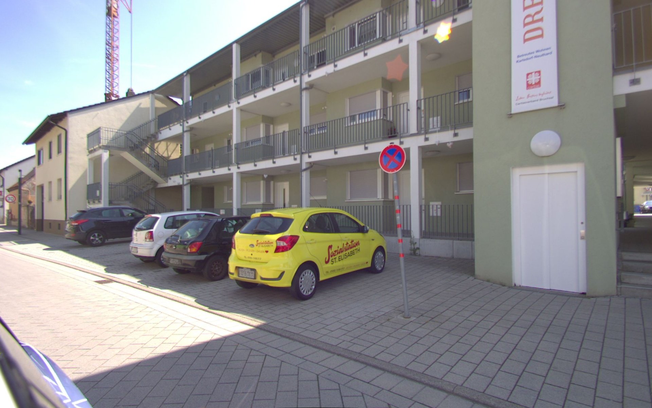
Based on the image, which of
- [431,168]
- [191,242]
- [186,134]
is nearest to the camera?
[191,242]

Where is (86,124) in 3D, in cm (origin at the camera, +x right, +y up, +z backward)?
(-1455, 469, -2101)

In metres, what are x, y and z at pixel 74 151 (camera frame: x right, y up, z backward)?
(-14.94, 3.05, -20.55)

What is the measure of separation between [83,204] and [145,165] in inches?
183

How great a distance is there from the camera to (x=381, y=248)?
25.0 ft

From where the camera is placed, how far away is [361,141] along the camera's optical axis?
1314 cm

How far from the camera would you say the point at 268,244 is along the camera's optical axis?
5543 millimetres

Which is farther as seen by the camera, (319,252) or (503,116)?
(503,116)

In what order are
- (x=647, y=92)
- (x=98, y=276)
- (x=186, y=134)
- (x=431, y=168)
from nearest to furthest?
(x=647, y=92), (x=98, y=276), (x=431, y=168), (x=186, y=134)

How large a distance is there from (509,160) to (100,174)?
75.9 feet

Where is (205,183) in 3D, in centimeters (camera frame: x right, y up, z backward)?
(-692, 112, -2028)

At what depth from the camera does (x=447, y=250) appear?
9.35 metres

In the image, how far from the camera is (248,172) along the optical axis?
51.0 feet

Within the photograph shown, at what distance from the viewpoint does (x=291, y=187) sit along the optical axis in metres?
17.0

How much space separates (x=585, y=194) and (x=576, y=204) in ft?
0.82

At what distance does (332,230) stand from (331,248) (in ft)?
1.88

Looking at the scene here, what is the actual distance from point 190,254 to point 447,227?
8278 millimetres

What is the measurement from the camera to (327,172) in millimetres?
15420

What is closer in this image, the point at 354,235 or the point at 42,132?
the point at 354,235

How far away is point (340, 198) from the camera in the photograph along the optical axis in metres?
13.9

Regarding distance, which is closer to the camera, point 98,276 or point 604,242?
point 604,242

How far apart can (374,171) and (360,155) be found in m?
1.92

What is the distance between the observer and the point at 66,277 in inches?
341
